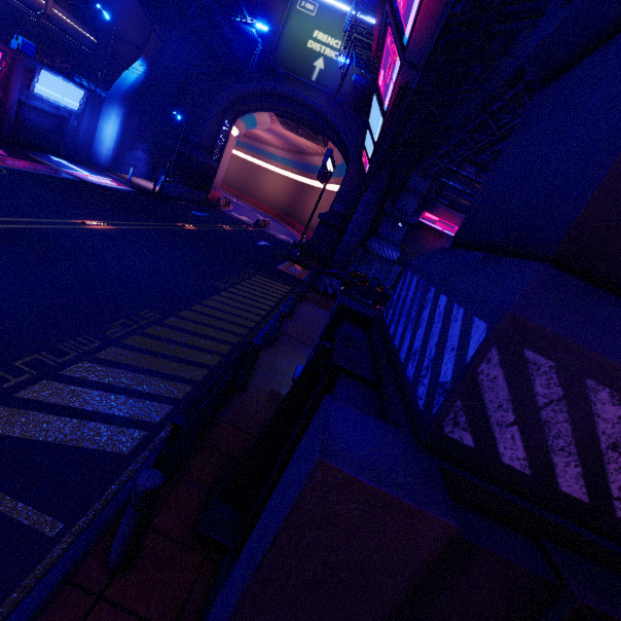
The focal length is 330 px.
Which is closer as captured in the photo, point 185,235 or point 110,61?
point 185,235

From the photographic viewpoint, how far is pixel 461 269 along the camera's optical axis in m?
2.90

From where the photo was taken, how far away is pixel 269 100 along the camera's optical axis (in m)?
30.0

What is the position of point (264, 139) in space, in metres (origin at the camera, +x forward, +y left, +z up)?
(59.26, 8.36, 31.16)

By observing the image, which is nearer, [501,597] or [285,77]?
[501,597]

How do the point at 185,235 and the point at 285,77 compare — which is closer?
the point at 185,235

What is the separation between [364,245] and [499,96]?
16.5 metres

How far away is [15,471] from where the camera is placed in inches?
143

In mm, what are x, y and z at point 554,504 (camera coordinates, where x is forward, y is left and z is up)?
(2031, -1479, -1173)

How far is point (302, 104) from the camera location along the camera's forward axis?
29.8m

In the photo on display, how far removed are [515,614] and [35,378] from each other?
6056 mm

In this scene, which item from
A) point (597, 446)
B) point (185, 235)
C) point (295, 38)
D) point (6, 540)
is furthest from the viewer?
point (295, 38)

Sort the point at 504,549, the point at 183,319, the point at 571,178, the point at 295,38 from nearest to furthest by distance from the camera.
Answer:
the point at 504,549 < the point at 571,178 < the point at 183,319 < the point at 295,38

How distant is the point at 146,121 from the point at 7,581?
31.0 m

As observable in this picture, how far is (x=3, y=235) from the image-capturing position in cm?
842

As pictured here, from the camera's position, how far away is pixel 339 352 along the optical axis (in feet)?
10.7

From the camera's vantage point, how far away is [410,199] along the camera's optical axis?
25.7 metres

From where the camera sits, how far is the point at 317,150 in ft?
151

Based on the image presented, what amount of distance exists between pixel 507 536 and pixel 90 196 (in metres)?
19.7

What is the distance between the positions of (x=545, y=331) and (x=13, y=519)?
4.85m

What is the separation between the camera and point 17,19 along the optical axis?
858 inches

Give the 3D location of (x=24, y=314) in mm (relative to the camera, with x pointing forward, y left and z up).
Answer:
(6044, 5325, -61)

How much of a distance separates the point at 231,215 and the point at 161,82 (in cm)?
1229
